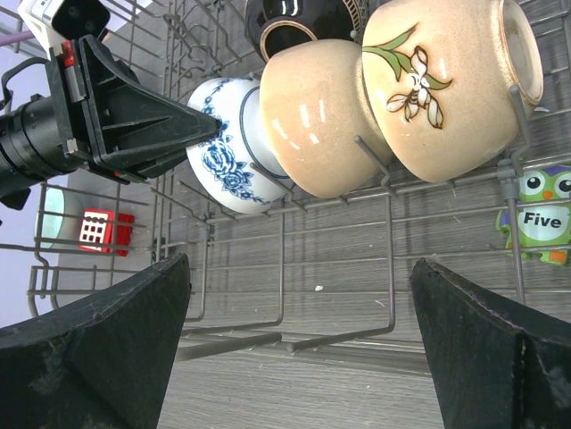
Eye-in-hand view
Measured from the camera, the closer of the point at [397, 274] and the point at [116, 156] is the point at [116, 156].
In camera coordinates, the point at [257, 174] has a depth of 30.1cm.
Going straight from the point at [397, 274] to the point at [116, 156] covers 23.6cm.
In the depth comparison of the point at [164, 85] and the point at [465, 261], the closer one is the point at [465, 261].
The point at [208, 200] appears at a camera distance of 49.0cm.
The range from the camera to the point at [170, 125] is 29.0cm.
